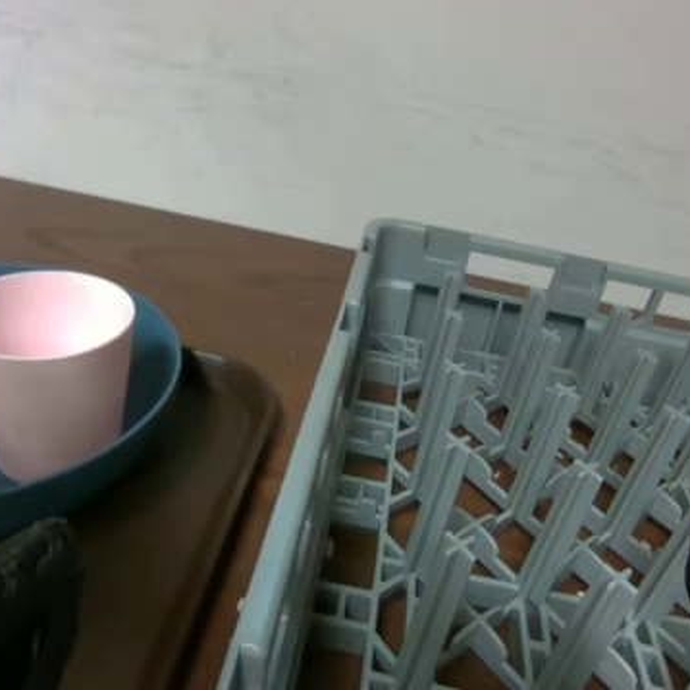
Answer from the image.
If I draw an arrow from the gripper to the pink cup, does it point left or right? -> left
Were the photo reflected across its horizontal midline, where would the pink cup end up, right or left? -> left
